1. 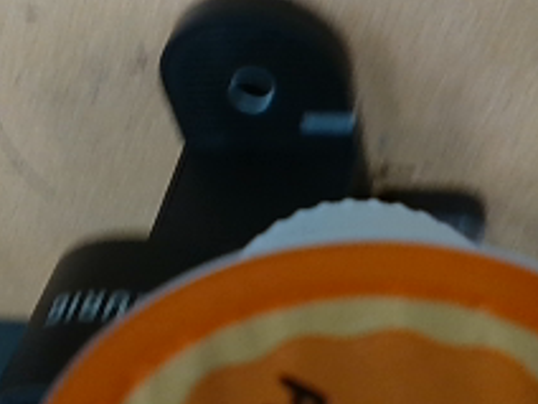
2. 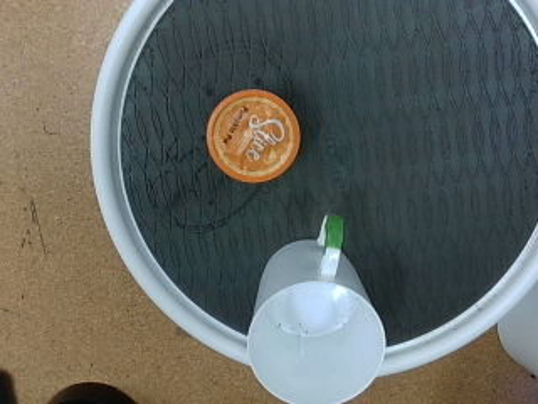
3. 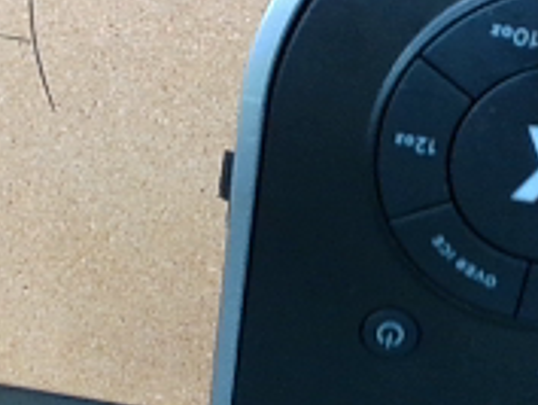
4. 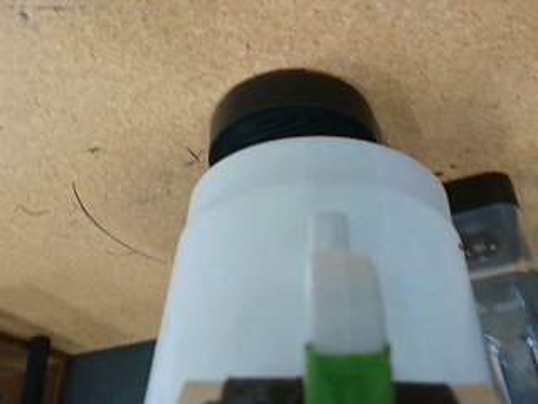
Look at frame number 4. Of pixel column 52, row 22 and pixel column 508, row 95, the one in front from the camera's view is pixel column 52, row 22.
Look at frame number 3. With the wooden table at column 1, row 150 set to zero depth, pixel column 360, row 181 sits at -37 cm.
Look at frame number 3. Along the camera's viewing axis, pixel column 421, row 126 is 17 cm out.
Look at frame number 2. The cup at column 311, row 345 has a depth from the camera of 33 cm.
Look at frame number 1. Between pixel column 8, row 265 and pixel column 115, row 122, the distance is 26 cm.
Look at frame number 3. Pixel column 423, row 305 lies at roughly 18 cm from the camera.
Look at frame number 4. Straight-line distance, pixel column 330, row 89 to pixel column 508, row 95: 13 cm.
